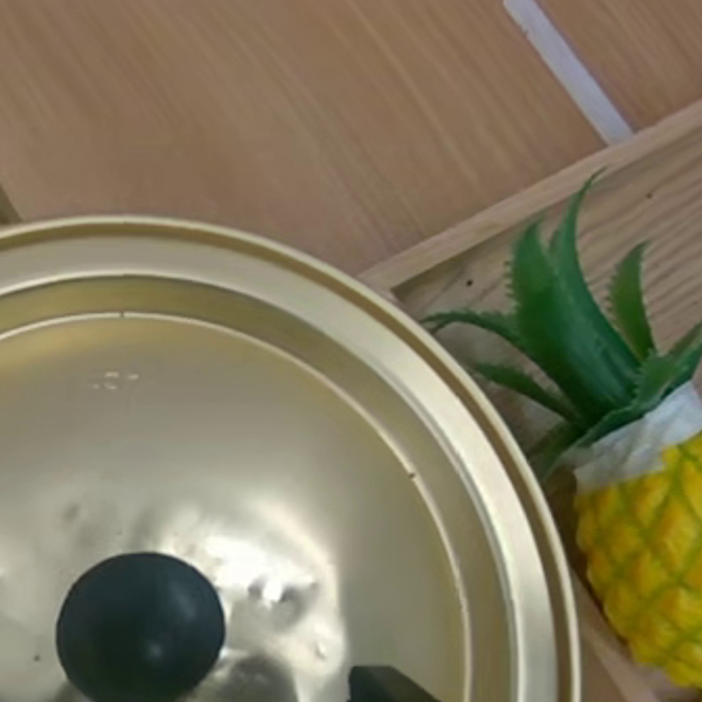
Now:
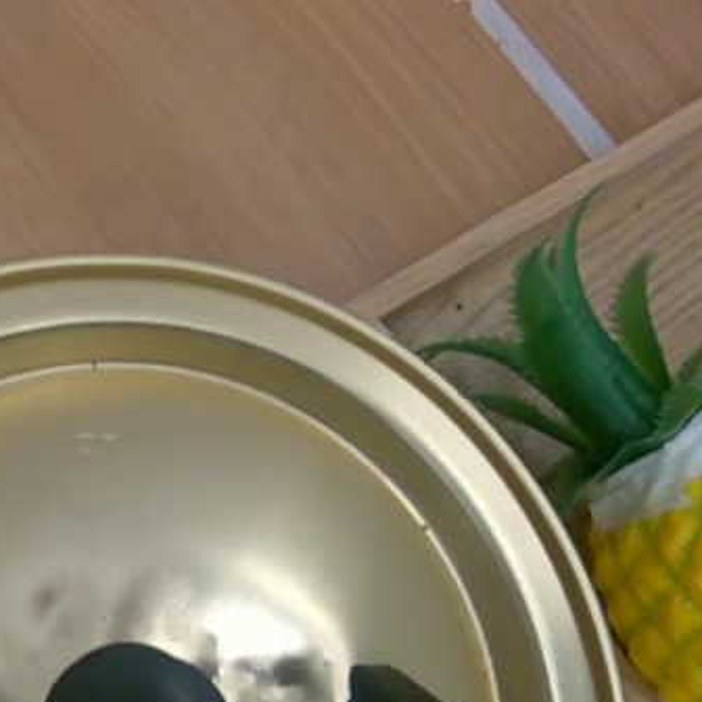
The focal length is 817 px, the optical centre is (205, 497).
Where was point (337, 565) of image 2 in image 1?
[329, 501]
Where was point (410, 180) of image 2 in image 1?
[432, 161]
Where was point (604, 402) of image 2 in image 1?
[591, 373]
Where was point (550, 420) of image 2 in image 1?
[543, 391]
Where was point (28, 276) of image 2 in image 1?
[68, 232]
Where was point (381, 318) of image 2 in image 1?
[392, 288]
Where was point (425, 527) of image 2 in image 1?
[412, 475]
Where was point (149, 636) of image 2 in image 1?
[158, 546]
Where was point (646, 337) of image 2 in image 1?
[636, 316]
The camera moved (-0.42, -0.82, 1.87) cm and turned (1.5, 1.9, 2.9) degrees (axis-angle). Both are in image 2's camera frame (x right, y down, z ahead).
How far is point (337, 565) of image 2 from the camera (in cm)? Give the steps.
In image 1: (329, 501)
Lens distortion: small
Without the rotation = (329, 501) rotated by (-1.5, -1.9, -2.9) degrees = (302, 517)
Shift in y = 517 - 565 = -48 px
Pixels from centre = 517 - 497 = 20 px
Depth = (focal length · move down - pixels from centre · move ahead) / shift = (817 · (-0.82) - 20 · 1.87) / (-48) = (-669.94 - 37.4) / (-48) = -707.34 / (-48) = 14.7 cm
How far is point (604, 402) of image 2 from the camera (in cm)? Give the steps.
In image 1: (591, 373)
Lens distortion: small
Without the rotation = (591, 373) rotated by (-1.5, -1.9, -2.9) degrees = (551, 378)
Shift in x = 551 - 604 = -53 px
Pixels from centre = 551 - 205 = 346 px
Depth = (focal length · move right - pixels from centre · move ahead) / shift = (817 · (-0.42) - 346 · 1.87) / (-53) = (-343.14 - 647.02) / (-53) = -990.16 / (-53) = 18.7 cm
